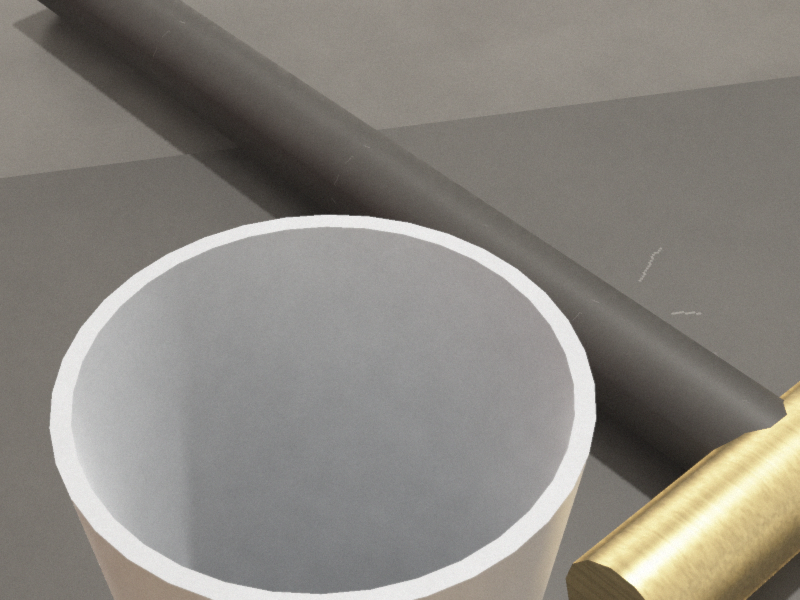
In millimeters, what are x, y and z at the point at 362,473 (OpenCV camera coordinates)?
(-7, 32, 281)

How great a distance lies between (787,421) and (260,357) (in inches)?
4.71

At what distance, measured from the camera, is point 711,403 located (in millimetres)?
325

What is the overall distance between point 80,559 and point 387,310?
107 mm

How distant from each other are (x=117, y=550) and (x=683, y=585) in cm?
12.9

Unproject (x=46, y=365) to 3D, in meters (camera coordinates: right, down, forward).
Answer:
(-0.085, 0.016, 0.366)

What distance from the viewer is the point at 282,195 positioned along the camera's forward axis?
0.41m

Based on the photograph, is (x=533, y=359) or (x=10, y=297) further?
(x=10, y=297)

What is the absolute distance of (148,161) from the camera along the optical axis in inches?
16.71

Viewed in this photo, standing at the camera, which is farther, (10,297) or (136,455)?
(10,297)

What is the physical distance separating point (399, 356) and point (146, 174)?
17.8 centimetres

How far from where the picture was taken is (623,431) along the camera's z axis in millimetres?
351

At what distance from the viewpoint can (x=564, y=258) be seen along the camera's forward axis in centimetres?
35.9

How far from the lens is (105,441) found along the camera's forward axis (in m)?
0.24

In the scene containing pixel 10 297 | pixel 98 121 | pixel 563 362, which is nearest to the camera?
pixel 563 362

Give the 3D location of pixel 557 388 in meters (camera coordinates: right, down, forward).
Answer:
(0.024, 0.013, 0.232)

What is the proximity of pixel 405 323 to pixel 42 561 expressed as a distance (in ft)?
0.37

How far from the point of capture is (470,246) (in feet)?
0.81

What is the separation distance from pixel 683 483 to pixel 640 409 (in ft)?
0.09

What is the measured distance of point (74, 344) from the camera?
0.753 ft

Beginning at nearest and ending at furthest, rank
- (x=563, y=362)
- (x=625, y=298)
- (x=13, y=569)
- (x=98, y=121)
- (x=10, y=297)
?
(x=563, y=362), (x=13, y=569), (x=625, y=298), (x=10, y=297), (x=98, y=121)

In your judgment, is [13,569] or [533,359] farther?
[13,569]

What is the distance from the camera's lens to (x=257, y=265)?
25.1 cm
